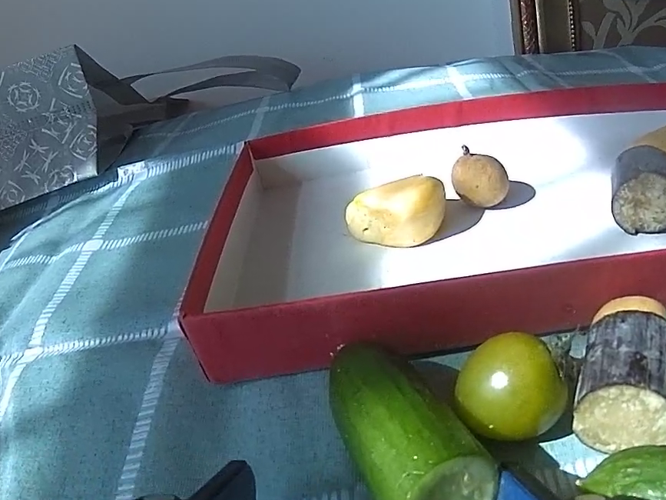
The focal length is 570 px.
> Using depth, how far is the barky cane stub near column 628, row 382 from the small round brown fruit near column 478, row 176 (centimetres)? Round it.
15 centimeters
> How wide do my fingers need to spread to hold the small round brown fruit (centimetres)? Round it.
3 centimeters
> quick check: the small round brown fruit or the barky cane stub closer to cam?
the barky cane stub
